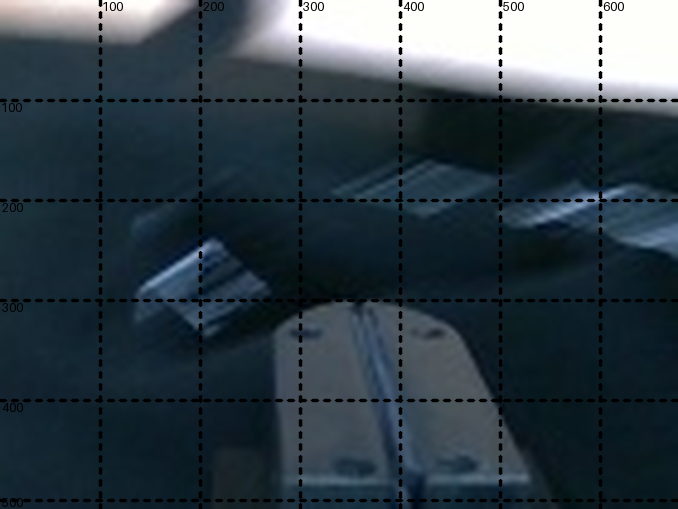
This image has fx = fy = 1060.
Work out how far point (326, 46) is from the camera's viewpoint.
Approx. 16.7 cm
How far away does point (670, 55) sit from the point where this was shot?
Approx. 16.6 cm
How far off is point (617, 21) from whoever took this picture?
Approx. 16.9 cm
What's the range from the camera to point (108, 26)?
Approx. 16.9 cm
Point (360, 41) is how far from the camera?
Approx. 16.7 cm
